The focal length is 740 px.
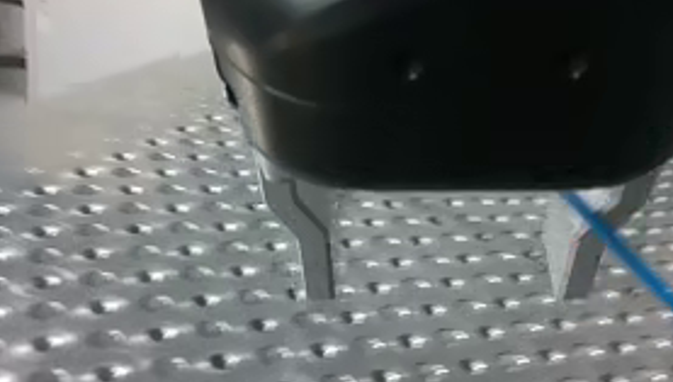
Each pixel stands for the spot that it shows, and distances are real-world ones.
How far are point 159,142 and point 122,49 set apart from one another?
1311mm

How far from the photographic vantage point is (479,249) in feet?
0.91

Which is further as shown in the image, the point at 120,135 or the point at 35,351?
the point at 120,135

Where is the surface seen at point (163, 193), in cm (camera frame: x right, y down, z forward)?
(-6.4, 0.1, 28.2)

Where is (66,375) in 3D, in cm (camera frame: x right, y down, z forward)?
(-6.7, 4.6, 18.7)

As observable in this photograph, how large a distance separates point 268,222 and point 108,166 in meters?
0.07

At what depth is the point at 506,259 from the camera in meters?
0.28

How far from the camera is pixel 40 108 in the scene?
0.33 meters

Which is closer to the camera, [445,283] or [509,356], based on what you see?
[509,356]

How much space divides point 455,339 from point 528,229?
3.51 inches

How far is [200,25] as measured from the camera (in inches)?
56.95

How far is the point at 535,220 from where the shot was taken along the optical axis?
1.012 feet

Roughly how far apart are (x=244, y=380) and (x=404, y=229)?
10.7 centimetres

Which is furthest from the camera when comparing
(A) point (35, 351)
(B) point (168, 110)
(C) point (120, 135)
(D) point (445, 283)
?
(B) point (168, 110)

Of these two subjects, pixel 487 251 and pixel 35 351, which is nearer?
pixel 35 351

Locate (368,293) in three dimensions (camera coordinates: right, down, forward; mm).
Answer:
(10, 33, 240)

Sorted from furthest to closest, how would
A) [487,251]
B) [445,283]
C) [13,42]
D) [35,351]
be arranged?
1. [13,42]
2. [487,251]
3. [445,283]
4. [35,351]

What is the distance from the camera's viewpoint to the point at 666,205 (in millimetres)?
345

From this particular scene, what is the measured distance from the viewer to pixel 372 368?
0.21 metres

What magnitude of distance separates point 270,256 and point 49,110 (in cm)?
13.7

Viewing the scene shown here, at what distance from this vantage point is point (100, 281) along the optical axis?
0.741ft

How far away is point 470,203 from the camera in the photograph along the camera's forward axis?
312 millimetres

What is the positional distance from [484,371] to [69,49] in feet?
5.13
